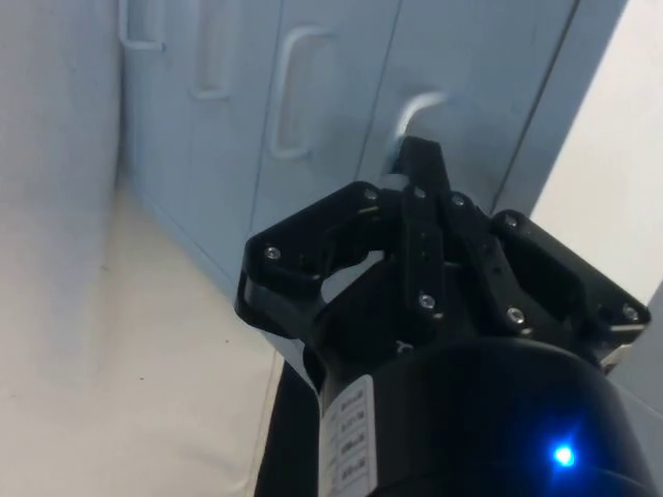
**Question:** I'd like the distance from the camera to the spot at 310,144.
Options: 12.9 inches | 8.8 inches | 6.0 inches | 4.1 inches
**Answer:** 12.9 inches

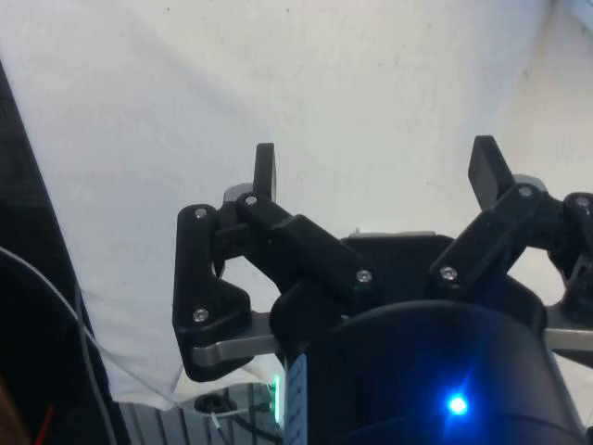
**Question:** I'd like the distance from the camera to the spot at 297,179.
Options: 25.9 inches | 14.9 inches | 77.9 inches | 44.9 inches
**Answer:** 25.9 inches

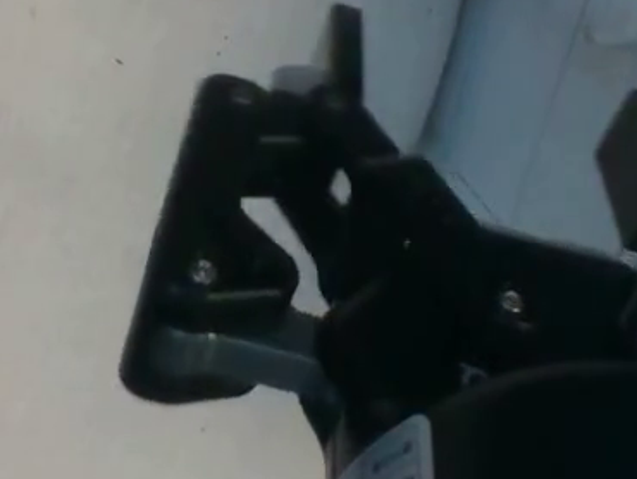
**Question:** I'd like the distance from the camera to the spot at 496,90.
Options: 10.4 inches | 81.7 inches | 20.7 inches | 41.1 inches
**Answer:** 20.7 inches

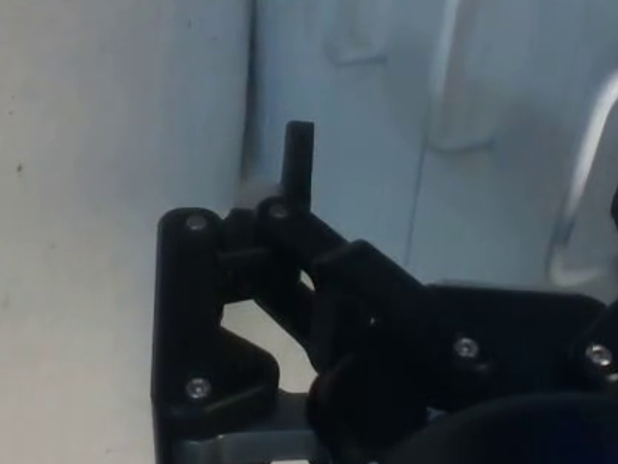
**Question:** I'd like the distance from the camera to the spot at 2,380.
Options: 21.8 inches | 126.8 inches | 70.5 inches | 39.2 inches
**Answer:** 21.8 inches

